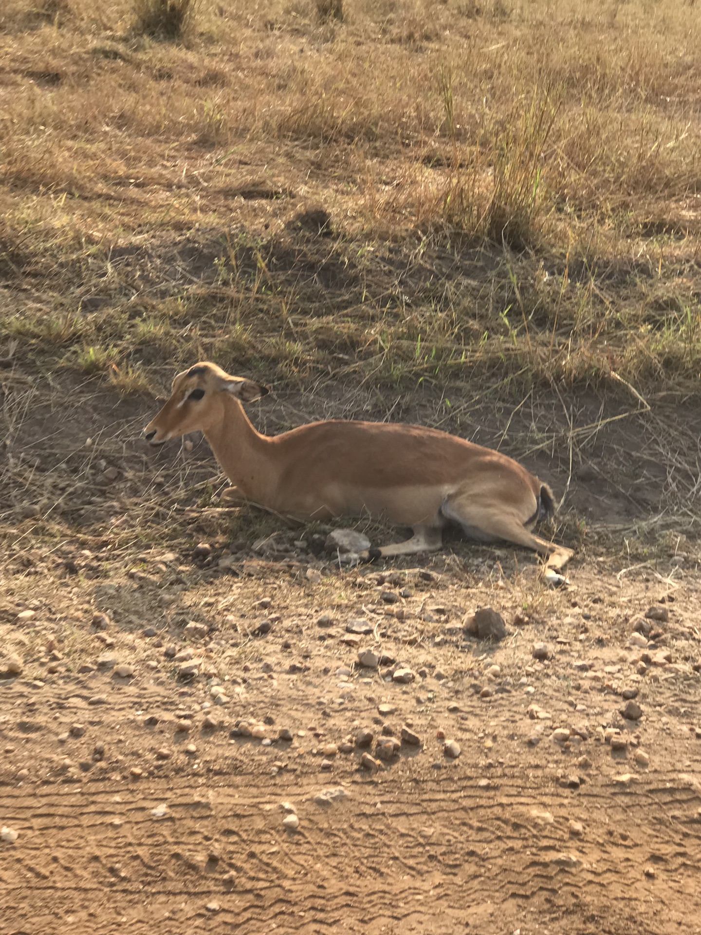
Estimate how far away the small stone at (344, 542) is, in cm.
491.4
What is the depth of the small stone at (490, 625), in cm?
404.7
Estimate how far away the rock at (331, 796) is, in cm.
318.0
